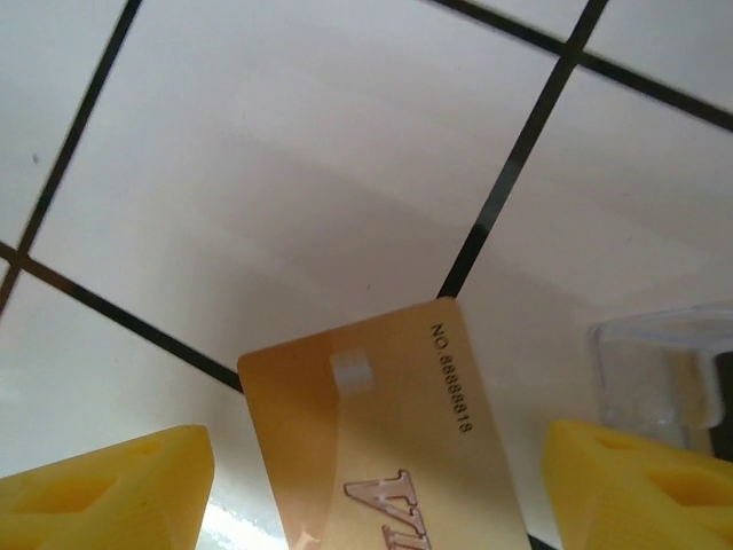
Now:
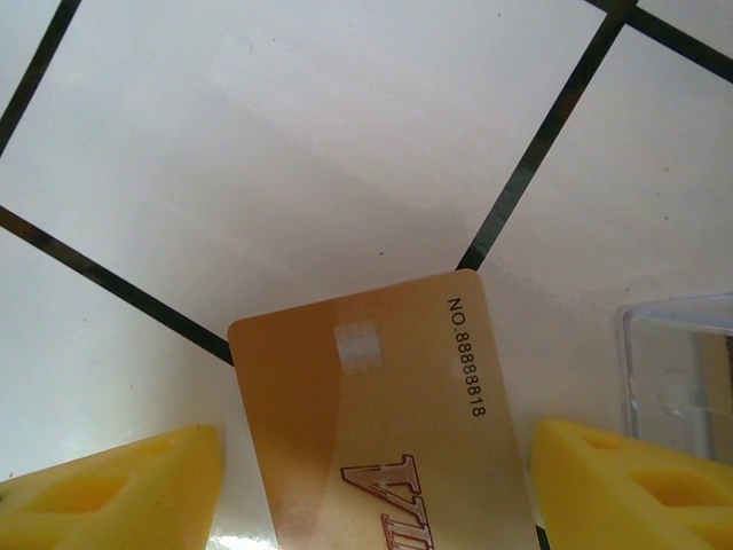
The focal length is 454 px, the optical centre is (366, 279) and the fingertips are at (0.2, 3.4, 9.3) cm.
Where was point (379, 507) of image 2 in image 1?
[380, 519]
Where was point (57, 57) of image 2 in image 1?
[93, 119]
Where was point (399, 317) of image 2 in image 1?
[387, 344]
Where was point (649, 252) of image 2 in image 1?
[613, 273]
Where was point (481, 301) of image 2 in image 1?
[461, 327]
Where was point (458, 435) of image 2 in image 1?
[448, 451]
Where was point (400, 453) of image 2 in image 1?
[396, 469]
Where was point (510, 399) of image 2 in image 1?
[494, 414]
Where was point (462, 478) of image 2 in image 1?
[454, 490]
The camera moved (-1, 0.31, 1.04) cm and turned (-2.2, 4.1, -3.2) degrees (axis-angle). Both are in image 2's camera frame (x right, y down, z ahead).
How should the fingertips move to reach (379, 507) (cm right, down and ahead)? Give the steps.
In image 1: (380, 519)
Lens distortion: small
Corrected for the turn = (380, 519) rotated by (2.2, -4.1, 3.2) degrees = (335, 497)
Parallax in x = 335 − 379 = -44 px
Pixels from centre = 335 − 366 = -31 px
Depth = (focal length × move right − pixels from centre × move ahead) / parallax = (454 × (-1) − (-31) × 1.04) / (-44) = (-454 − (-32.24)) / (-44) = -421.76 / (-44) = 9.6 cm
Right of the camera = (x − centre x) × depth / focal length = (379 − 366) × 9.6 / 454 = 0.3 cm
Down from the camera = (y − centre y) × depth / focal length = (507 − 279) × 9.6 / 454 = 4.8 cm
From the fingertips = (right, down, depth) − fingertips = (0.3, 4.8, 9.6) − (0.2, 3.4, 9.3) = (0.1, 1.4, 0.3) cm
Is that point where the fingertips would close? maybe
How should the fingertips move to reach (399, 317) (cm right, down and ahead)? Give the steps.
In image 1: (387, 344)
Lens distortion: small
Corrected for the turn = (387, 344) rotated by (2.2, -4.1, 3.2) degrees = (351, 326)
Parallax in x = 351 − 399 = -48 px
Pixels from centre = 351 − 366 = -15 px
Depth = (focal length × move right − pixels from centre × move ahead) / parallax = (454 × (-1) − (-15) × 1.04) / (-48) = (-454 − (-15.6)) / (-48) = -438.4 / (-48) = 9.1 cm
Right of the camera = (x − centre x) × depth / focal length = (399 − 366) × 9.1 / 454 = 0.7 cm
Down from the camera = (y − centre y) × depth / focal length = (317 − 279) × 9.1 / 454 = 0.8 cm
From the fingertips = (right, down, depth) − fingertips = (0.7, 0.8, 9.1) − (0.2, 3.4, 9.3) = (0.5, -2.6, -0.2) cm
Is that point where the fingertips would close? no
